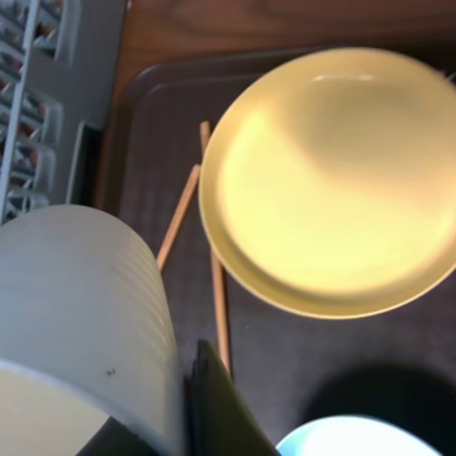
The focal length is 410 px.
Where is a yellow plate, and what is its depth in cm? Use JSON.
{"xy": [347, 179], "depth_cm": 28.9}
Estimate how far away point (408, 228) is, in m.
0.266
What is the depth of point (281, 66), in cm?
30.4
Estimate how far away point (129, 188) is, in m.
0.369
